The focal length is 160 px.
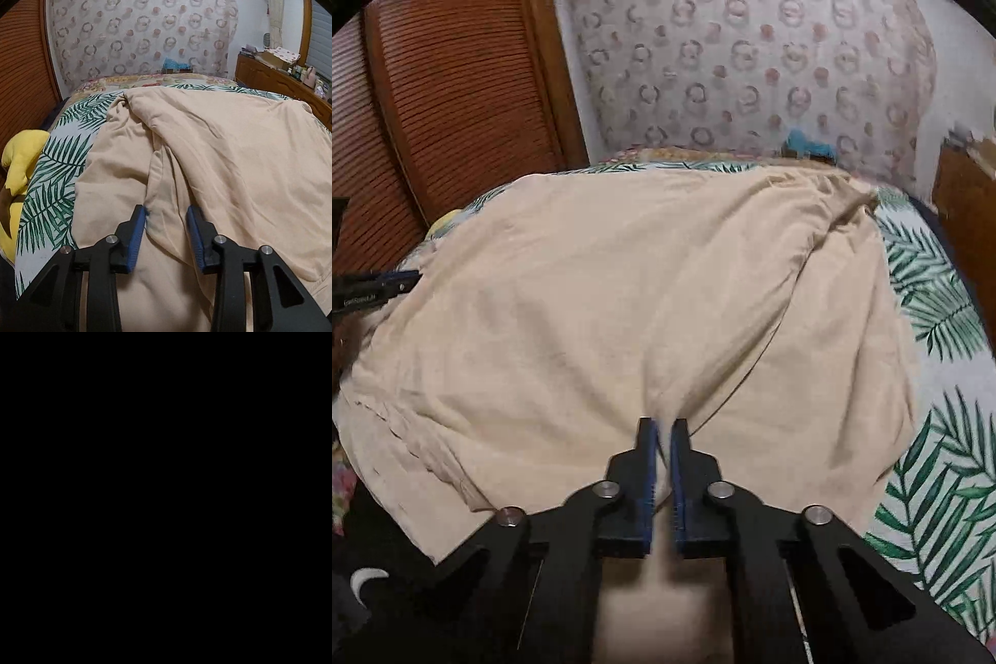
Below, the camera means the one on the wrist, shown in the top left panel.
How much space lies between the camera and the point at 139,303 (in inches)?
2.78

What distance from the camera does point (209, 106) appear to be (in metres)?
0.229

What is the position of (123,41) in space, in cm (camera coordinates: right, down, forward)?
(-49.2, -147.4, 136.4)

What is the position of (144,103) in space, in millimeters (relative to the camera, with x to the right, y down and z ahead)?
(-27, -79, 186)

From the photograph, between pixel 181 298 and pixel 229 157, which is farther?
pixel 229 157

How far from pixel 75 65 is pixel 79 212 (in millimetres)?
2127

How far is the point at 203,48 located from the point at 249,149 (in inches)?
81.84

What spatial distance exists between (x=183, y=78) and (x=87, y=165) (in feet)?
4.221

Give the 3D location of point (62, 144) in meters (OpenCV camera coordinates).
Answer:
(-0.142, -0.031, 0.181)

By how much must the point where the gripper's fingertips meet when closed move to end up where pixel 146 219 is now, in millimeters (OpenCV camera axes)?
(-13, -2, -23)

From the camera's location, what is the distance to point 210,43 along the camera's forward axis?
150.6cm

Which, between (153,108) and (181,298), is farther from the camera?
(153,108)

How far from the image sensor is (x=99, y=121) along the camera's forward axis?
0.213 meters

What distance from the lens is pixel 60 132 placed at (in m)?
0.200

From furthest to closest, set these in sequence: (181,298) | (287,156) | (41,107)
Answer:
(41,107) > (287,156) > (181,298)

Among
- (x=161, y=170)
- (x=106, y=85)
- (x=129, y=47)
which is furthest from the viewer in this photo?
(x=129, y=47)

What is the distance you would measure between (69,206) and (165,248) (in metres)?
0.095

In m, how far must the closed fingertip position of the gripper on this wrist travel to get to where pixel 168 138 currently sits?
0.065

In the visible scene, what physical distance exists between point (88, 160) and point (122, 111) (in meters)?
0.089

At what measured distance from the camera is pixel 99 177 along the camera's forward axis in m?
0.134

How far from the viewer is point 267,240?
100 mm

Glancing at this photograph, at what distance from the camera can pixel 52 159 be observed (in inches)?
6.45

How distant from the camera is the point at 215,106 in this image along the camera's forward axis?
231mm

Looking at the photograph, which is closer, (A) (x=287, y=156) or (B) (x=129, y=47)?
(A) (x=287, y=156)

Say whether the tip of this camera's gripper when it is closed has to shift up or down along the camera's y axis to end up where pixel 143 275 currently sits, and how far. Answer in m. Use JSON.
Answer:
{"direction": "down", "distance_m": 0.030}

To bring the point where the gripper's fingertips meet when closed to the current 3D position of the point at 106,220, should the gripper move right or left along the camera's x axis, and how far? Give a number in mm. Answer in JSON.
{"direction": "left", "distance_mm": 44}

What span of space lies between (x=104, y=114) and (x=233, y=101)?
8.89 inches
